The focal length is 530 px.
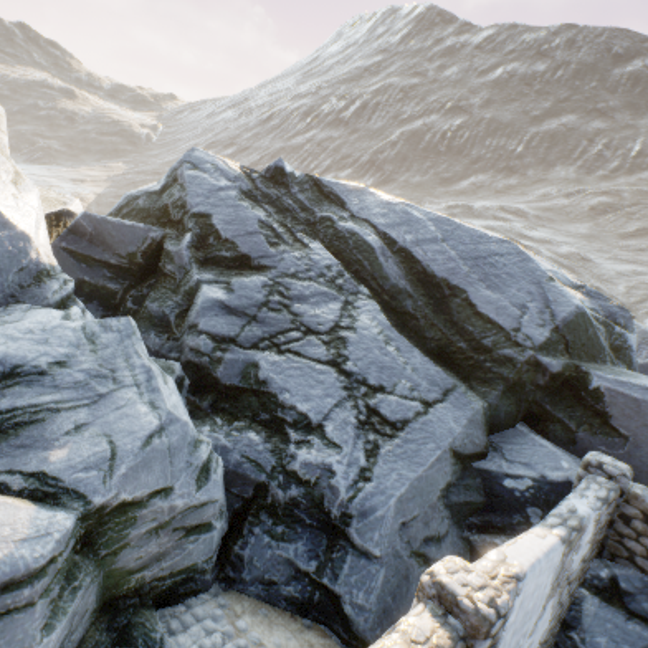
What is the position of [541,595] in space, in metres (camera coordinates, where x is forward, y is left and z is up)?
(8.09, -2.79, -3.53)

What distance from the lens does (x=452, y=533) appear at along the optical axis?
11.2m

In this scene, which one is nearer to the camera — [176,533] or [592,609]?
[176,533]

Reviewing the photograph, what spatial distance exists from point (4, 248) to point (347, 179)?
69508 mm

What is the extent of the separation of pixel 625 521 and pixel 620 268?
40.1 metres

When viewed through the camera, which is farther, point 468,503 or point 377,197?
point 377,197

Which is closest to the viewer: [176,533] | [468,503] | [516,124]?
[176,533]

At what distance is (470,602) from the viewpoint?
5.78 metres

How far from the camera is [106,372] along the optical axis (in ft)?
28.0

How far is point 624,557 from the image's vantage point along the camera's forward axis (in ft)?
35.1

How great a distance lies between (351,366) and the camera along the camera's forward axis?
36.2 feet

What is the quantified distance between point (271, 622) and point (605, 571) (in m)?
5.87

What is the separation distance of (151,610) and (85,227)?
10.2 m

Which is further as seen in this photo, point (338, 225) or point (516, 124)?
point (516, 124)

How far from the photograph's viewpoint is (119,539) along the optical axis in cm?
714

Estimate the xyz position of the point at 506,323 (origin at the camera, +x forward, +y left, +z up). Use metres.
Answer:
(13.31, -4.17, 0.13)

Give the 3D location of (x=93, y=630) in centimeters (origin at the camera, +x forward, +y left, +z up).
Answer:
(734, 316, -410)

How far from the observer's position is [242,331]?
11.2 metres

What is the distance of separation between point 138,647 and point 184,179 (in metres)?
11.2

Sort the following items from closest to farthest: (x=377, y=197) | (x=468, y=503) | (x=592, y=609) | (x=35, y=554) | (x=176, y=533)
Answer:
1. (x=35, y=554)
2. (x=176, y=533)
3. (x=592, y=609)
4. (x=468, y=503)
5. (x=377, y=197)

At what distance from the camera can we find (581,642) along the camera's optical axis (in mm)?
10081

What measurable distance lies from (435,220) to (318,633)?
1063 centimetres

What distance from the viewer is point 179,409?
8.45 meters
